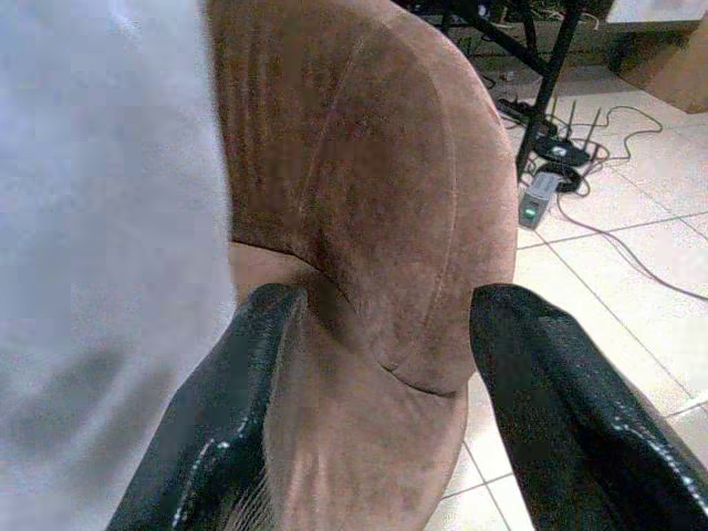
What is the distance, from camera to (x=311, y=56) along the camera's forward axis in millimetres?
572

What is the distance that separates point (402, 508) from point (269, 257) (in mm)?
376

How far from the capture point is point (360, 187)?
0.54 metres

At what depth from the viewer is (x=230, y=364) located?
0.07 meters

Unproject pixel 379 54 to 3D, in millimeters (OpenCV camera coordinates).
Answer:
(31, -244, 531)

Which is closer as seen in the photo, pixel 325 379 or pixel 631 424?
pixel 631 424

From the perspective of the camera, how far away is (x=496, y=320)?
3.40 inches

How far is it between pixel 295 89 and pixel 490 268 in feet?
1.11

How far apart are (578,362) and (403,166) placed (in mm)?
439

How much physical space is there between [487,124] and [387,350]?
275 millimetres

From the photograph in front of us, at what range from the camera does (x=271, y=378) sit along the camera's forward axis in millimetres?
67

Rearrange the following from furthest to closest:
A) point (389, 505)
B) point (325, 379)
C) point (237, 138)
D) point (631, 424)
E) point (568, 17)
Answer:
point (568, 17)
point (237, 138)
point (325, 379)
point (389, 505)
point (631, 424)

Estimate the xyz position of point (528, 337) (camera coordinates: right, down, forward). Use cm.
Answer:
(2.8, 1.2, 7.3)

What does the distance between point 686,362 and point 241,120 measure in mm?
1038

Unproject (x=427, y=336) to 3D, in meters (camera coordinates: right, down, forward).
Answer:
(0.081, 0.081, 0.494)

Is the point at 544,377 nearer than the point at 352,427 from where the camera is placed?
Yes

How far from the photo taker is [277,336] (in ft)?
0.24

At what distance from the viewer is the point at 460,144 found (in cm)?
46.2

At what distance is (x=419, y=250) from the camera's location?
0.47m

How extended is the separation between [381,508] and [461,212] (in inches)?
11.85

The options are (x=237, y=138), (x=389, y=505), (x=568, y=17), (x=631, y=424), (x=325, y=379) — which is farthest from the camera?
(x=568, y=17)

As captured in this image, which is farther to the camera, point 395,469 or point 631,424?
point 395,469

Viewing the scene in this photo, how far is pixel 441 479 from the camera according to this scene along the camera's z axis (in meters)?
0.49
